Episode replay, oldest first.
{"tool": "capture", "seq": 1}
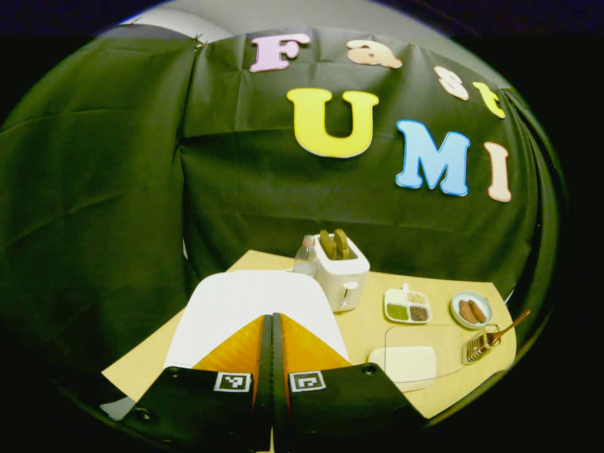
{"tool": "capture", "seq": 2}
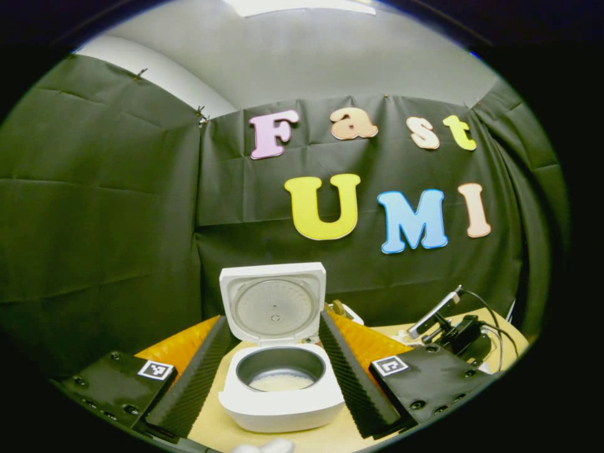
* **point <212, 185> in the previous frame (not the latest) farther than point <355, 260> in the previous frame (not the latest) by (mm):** 276
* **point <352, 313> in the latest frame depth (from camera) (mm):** 673
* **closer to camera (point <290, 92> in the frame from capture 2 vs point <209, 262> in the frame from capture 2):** point <209, 262> in the frame from capture 2
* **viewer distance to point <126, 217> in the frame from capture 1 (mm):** 557
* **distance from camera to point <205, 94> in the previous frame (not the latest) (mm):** 674
